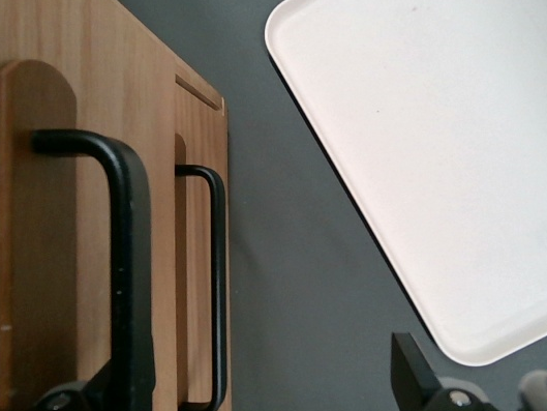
Prompt: Whether the thick black bar located at x=128, y=264 is to the gripper's right.
Response: no

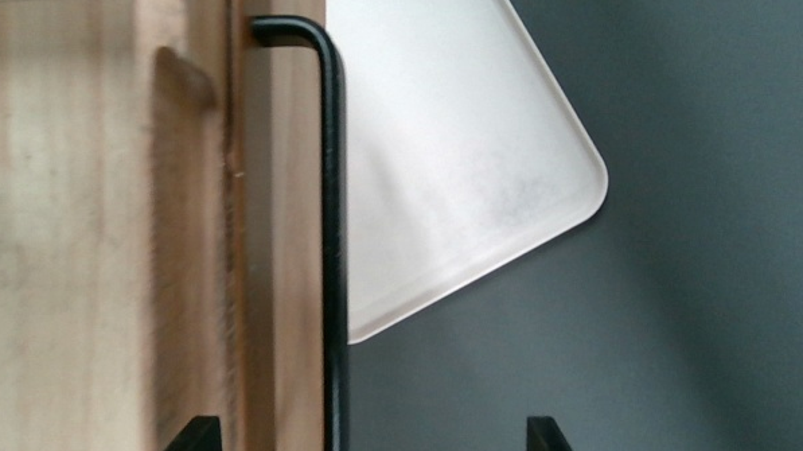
Prompt: Whether the handle located at x=334, y=261 is to the gripper's right.
Response: no

